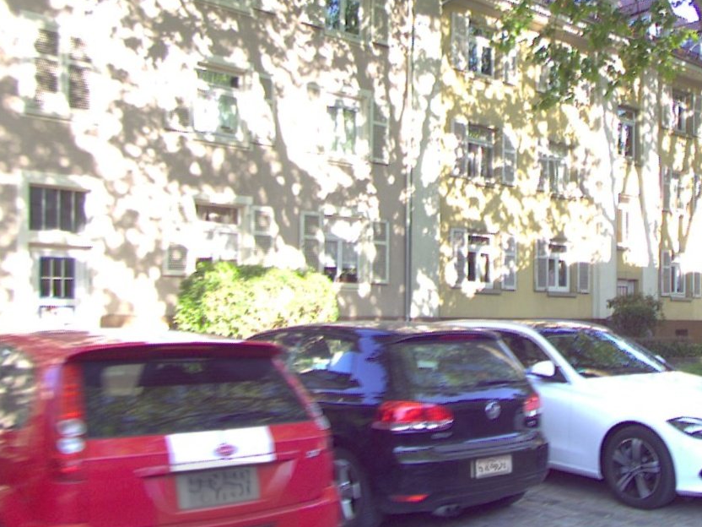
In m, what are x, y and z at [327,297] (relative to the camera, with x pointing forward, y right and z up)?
(20.15, -0.53, -0.79)

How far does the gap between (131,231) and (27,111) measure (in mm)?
2833

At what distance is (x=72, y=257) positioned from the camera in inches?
668

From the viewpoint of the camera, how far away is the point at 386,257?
21144 mm

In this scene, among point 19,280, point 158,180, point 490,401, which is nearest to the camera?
point 490,401

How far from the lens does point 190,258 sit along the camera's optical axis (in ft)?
59.5

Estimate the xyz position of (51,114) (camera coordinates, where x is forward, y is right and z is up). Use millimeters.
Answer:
(16656, -5651, 2696)

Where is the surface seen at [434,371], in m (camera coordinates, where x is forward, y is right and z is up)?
(5.86, 0.60, -0.73)

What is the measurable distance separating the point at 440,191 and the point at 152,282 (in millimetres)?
8359

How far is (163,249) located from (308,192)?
3857 millimetres

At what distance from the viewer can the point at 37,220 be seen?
16.6 metres

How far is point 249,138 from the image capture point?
19073mm

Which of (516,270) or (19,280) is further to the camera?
(516,270)

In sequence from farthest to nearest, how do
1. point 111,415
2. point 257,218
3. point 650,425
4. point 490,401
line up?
point 257,218
point 650,425
point 490,401
point 111,415

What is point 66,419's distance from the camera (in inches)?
148

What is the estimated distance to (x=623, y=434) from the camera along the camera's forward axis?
663cm

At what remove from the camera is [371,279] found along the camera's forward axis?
2092 cm

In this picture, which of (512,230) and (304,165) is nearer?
(304,165)

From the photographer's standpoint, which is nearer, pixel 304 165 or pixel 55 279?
pixel 55 279

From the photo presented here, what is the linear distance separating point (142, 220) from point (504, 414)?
13.1 metres

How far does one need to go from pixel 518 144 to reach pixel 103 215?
12563 millimetres

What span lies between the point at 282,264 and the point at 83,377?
15.5 m

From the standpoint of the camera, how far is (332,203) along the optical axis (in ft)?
66.8
